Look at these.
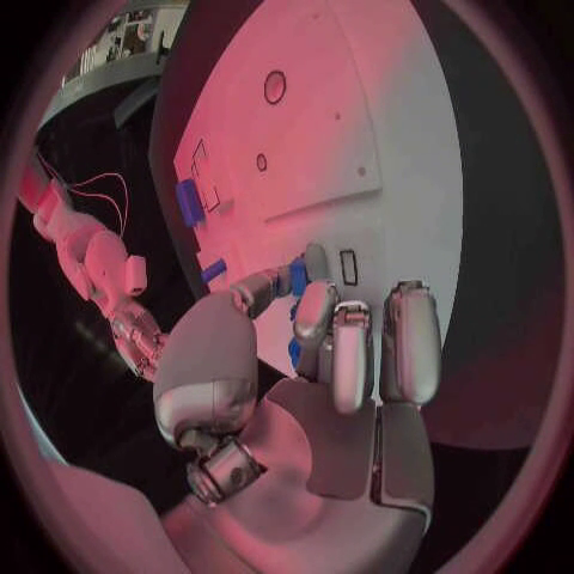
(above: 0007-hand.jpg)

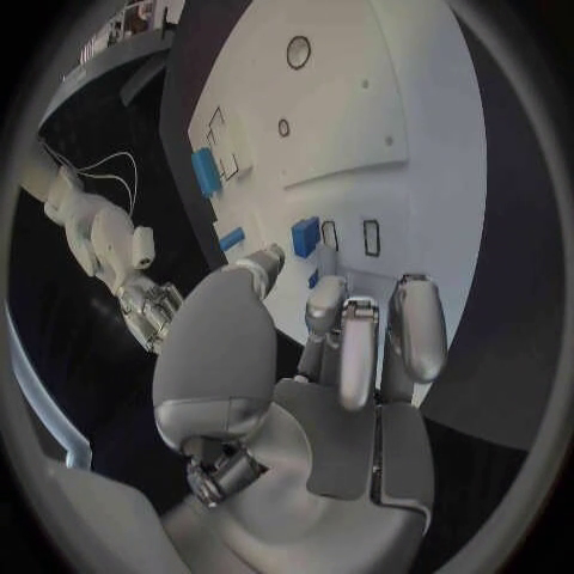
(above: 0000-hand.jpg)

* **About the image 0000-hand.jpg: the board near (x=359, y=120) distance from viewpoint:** 7.5 cm.
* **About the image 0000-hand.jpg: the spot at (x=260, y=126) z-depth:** 12.8 cm.
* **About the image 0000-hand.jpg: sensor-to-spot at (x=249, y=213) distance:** 21.9 cm.
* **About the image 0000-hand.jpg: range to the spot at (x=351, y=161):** 9.4 cm.
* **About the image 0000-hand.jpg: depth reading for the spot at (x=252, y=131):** 14.0 cm.
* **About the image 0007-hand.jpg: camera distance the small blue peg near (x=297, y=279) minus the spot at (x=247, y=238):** -5.8 cm.
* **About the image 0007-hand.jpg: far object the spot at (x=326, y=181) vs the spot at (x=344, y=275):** The spot at (x=344, y=275).
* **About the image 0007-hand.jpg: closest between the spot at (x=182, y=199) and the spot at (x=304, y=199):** The spot at (x=304, y=199).
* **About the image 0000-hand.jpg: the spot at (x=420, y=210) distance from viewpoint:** 8.0 cm.
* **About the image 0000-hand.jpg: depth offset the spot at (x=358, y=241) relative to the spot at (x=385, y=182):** 3.5 cm.
